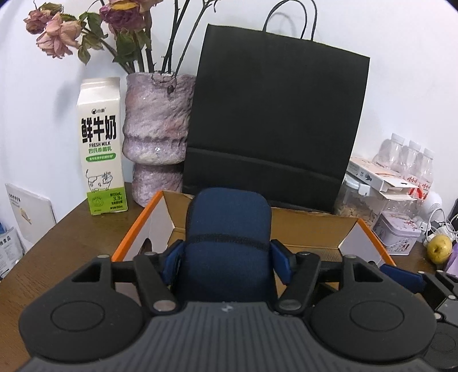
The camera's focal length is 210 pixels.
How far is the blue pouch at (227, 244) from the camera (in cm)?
13.8
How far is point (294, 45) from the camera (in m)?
0.244
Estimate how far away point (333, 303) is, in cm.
5.6
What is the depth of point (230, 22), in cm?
31.7
